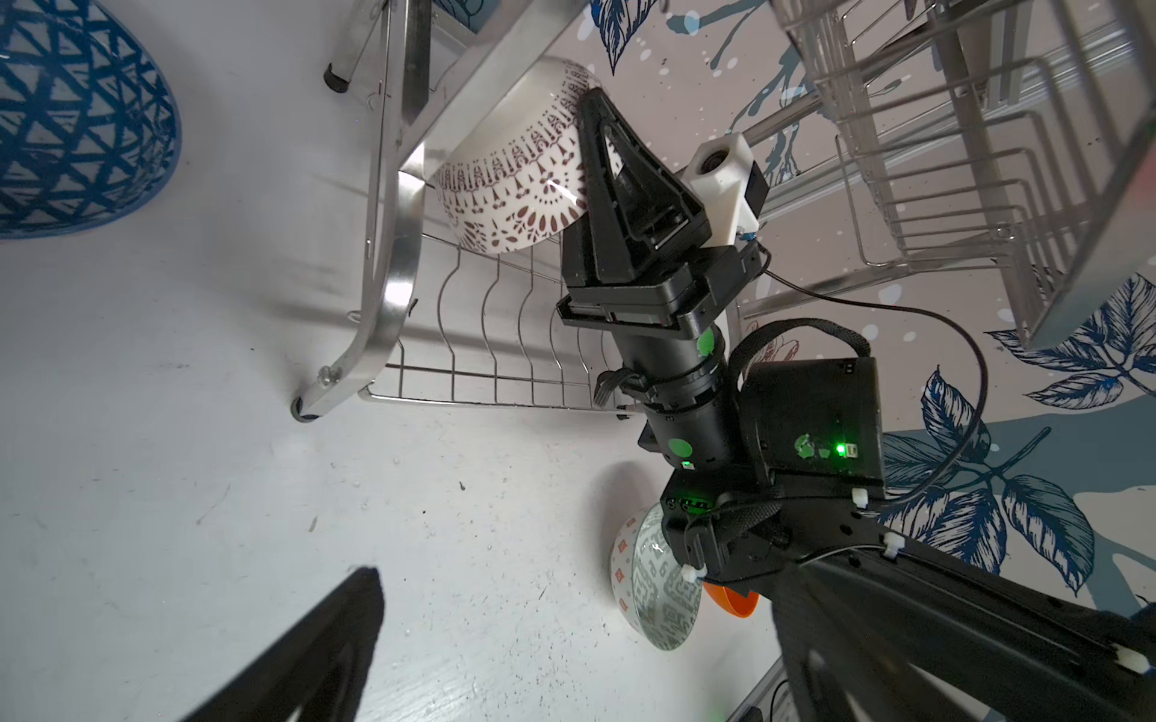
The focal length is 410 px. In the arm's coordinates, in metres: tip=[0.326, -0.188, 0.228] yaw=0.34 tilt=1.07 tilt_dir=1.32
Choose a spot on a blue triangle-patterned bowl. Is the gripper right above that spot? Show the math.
Blue triangle-patterned bowl: at (106, 114)
Spot straight below the gripper: (305, 543)
Offset right in the picture ~ -0.126 m
Offset up in the picture ~ 0.184 m
Picture right, in the arm's axes = (cos(yaw), sin(yaw)) = (cos(0.34), sin(0.34)) = (0.943, 0.333)
Picture up, in the arm's axes = (-sin(yaw), cos(yaw)) = (-0.333, 0.943)
Move = offset right * picture right + offset up * picture up = -0.126 * (0.943, 0.333) + 0.184 * (-0.333, 0.943) = (-0.180, 0.132) m
Target = tip + move = (0.326, -0.188) + (-0.180, 0.132) = (0.146, -0.056) m
Distance to move = sqrt((-0.180)**2 + 0.132**2) = 0.223 m
Lined up (within 0.02 m)? 0.223 >= 0.02, so no
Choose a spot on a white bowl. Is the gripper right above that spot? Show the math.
White bowl: at (656, 600)
Spot straight below the gripper: (305, 543)
Offset right in the picture ~ 0.320 m
Offset up in the picture ~ -0.063 m
Picture right, in the arm's axes = (cos(yaw), sin(yaw)) = (cos(0.34), sin(0.34)) = (0.943, 0.333)
Picture up, in the arm's axes = (-sin(yaw), cos(yaw)) = (-0.333, 0.943)
Move = offset right * picture right + offset up * picture up = 0.320 * (0.943, 0.333) + (-0.063) * (-0.333, 0.943) = (0.323, 0.047) m
Target = tip + move = (0.326, -0.188) + (0.323, 0.047) = (0.649, -0.141) m
Distance to move = sqrt(0.323**2 + 0.047**2) = 0.326 m
Lined up (within 0.02 m)? 0.326 >= 0.02, so no
